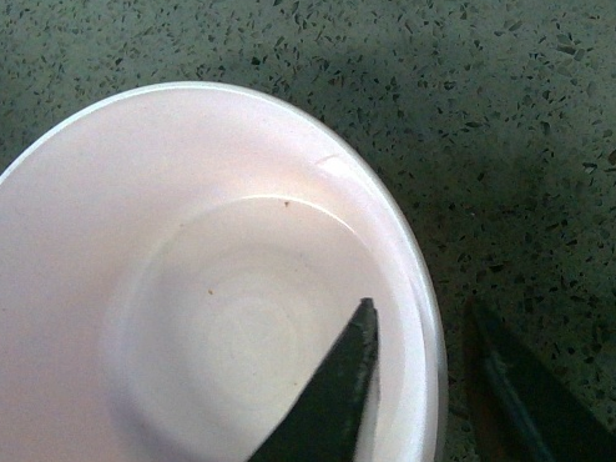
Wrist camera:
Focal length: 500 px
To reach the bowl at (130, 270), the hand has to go left.
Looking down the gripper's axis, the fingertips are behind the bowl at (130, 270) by 0.036 meters.
